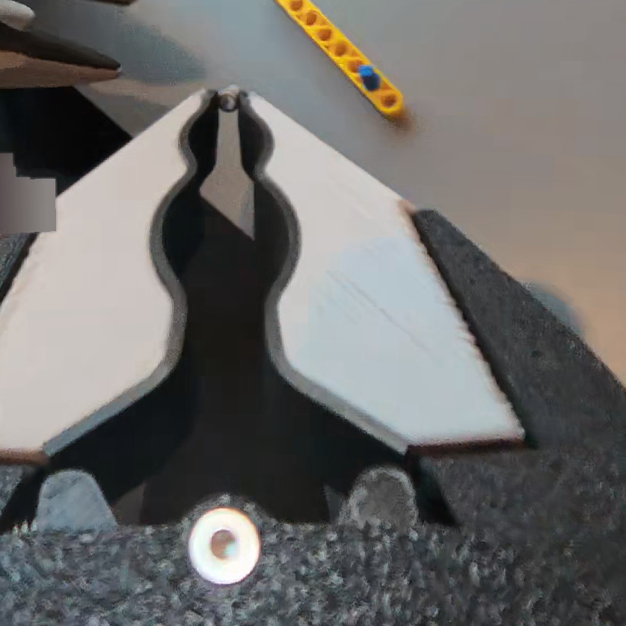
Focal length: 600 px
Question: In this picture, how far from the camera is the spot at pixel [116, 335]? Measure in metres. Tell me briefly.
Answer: Approximately 0.076 metres.

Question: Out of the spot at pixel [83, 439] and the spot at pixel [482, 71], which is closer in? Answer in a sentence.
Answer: It's the spot at pixel [83, 439].

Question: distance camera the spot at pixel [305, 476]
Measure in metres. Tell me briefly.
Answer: 0.190 metres, roughly.

